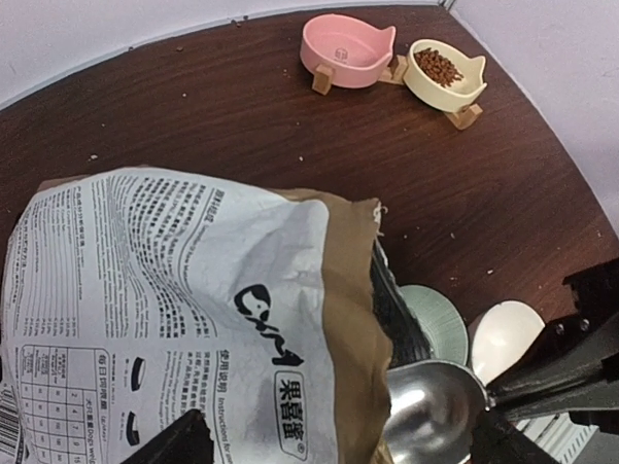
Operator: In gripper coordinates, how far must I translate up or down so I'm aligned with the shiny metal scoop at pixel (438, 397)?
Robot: It's 0.037 metres down.
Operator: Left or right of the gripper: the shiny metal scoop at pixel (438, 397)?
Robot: Going by the photo, right.
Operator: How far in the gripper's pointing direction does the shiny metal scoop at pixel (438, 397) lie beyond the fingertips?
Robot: Approx. 0.046 metres.
